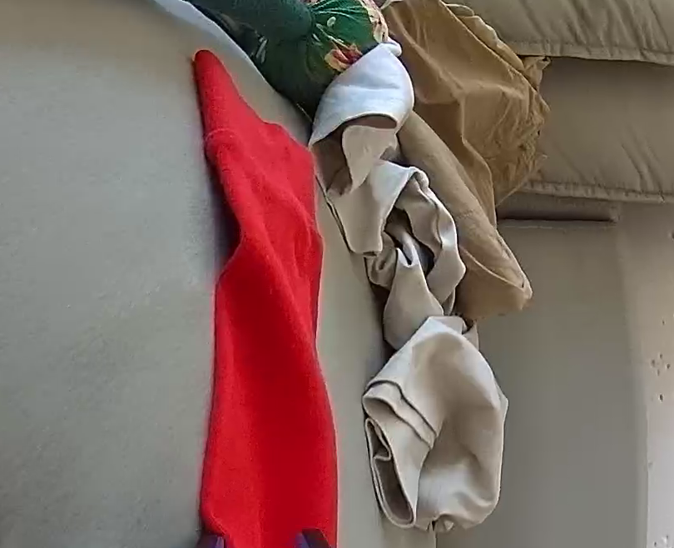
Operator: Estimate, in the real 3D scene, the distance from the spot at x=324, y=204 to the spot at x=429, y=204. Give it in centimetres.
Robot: 10.3 cm
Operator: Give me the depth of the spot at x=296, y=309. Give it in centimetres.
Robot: 18.4 cm
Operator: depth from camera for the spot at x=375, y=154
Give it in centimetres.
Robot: 33.9 cm
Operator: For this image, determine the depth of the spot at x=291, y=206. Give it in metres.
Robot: 0.221 m
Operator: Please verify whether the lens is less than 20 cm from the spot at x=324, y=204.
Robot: no
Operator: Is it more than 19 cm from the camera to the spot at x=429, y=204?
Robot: yes
